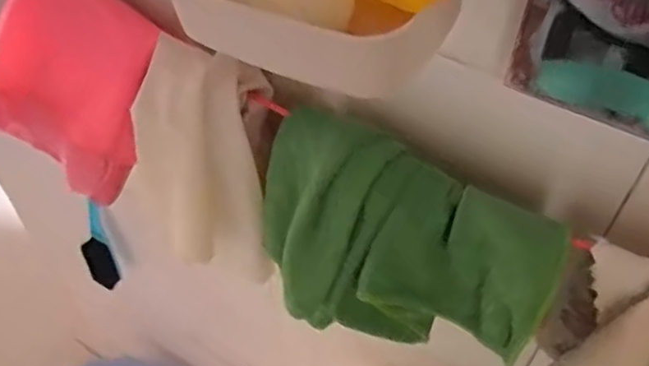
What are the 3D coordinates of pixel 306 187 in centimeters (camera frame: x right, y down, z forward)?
(-1.0, 0.2, 37.2)

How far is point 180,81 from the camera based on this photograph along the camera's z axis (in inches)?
15.08

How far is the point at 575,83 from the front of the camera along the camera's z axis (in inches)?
31.15

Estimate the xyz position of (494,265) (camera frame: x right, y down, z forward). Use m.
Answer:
(0.088, 0.043, 0.336)

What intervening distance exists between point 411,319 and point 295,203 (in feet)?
0.334

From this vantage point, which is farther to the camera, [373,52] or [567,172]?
[567,172]

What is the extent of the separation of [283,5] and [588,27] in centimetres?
66.4

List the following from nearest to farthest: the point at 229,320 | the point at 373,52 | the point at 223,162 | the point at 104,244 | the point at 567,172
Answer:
the point at 373,52 → the point at 567,172 → the point at 223,162 → the point at 104,244 → the point at 229,320

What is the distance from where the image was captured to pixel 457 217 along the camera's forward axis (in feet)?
1.122

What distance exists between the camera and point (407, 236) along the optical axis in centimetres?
35.5

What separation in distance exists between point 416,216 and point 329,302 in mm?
90

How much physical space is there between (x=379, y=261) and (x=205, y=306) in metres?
0.656

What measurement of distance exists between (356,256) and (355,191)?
0.138 ft

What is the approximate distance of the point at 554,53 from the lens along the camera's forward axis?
848 millimetres

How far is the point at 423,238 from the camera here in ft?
1.158

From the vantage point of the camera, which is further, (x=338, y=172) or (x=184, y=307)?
(x=184, y=307)

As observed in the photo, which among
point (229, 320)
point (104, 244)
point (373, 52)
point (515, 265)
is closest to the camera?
point (373, 52)

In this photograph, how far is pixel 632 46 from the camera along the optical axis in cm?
76.7

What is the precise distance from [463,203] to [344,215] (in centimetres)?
6.8

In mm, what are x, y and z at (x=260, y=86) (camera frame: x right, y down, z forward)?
(-39, -59, 394)

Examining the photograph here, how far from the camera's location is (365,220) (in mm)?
361

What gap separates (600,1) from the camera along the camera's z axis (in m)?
0.753

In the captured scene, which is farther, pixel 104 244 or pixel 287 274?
pixel 104 244
